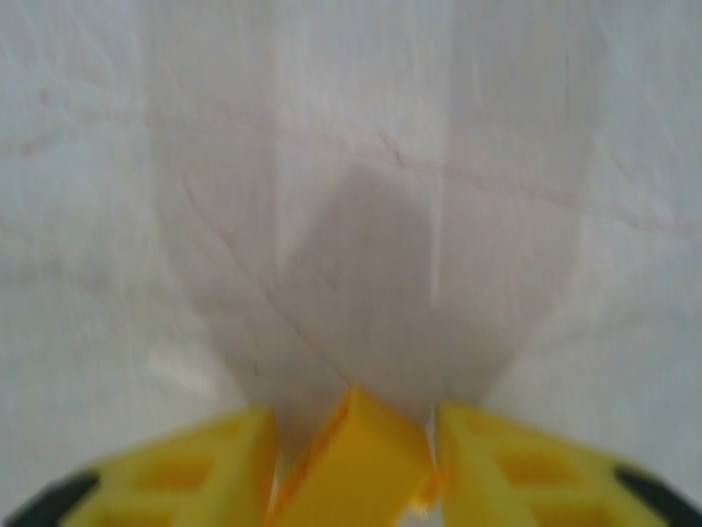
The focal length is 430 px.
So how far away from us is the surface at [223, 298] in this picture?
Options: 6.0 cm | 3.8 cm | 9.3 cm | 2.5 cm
9.3 cm

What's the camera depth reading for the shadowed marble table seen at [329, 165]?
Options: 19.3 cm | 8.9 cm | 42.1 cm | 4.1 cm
8.9 cm

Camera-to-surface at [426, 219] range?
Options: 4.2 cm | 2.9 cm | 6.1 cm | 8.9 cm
8.9 cm

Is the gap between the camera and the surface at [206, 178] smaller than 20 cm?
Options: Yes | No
Yes

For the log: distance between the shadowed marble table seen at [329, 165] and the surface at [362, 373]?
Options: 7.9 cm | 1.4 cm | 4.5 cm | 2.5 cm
4.5 cm

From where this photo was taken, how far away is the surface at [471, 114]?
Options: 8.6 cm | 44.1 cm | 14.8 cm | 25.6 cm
8.6 cm

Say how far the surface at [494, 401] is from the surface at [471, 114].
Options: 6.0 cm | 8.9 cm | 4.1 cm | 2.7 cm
6.0 cm

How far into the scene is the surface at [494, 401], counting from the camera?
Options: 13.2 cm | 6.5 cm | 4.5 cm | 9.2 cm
9.2 cm

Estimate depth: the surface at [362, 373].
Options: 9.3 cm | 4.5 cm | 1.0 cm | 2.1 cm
9.3 cm

